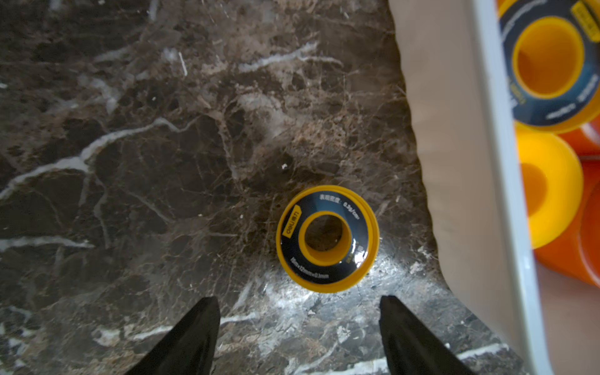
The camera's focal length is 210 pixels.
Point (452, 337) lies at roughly 5.6 inches from the camera.
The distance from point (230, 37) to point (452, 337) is 9.0 inches.
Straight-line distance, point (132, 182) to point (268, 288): 4.0 inches.
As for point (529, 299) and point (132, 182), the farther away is point (132, 182).
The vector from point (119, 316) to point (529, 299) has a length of 8.0 inches.
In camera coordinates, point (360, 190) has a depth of 5.1 inches.
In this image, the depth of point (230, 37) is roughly 4.8 inches.
